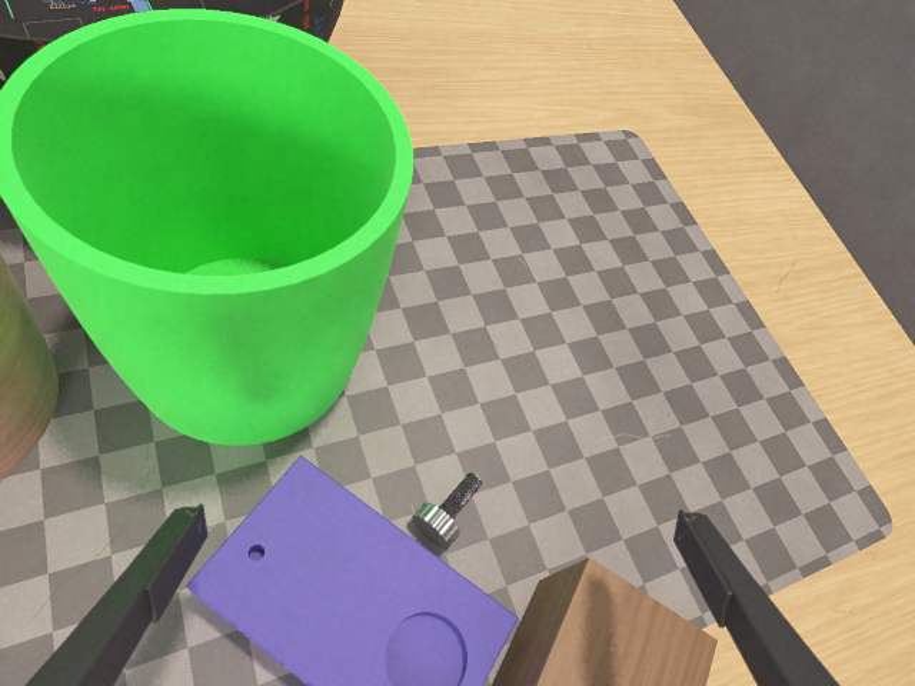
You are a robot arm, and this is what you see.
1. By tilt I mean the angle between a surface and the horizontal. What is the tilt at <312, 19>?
87°.
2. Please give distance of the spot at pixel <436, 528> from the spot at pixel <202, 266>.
12 centimeters.
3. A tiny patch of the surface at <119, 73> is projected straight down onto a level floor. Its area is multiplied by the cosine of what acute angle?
90°.
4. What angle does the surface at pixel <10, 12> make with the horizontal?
46°.
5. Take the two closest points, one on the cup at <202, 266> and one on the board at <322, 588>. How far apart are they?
1 centimeter.
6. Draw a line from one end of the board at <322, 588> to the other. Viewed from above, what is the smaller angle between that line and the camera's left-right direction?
33°.
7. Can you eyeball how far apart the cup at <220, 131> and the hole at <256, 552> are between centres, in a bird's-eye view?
7 centimeters.
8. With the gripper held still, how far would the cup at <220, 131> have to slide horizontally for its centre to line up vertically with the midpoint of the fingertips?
9 centimeters.
